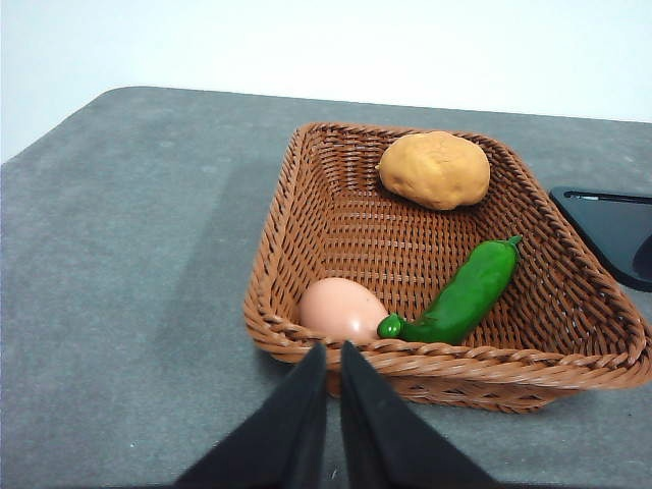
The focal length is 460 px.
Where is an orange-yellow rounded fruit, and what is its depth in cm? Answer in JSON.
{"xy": [438, 168], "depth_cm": 37.1}
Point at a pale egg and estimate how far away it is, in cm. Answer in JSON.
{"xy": [338, 308], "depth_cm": 24.1}
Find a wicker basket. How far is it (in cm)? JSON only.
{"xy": [562, 333], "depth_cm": 26.1}
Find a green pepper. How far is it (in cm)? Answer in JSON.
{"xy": [463, 303], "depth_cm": 27.0}
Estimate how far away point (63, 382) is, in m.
0.247
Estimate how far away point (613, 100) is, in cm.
73.3
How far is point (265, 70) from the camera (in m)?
0.691
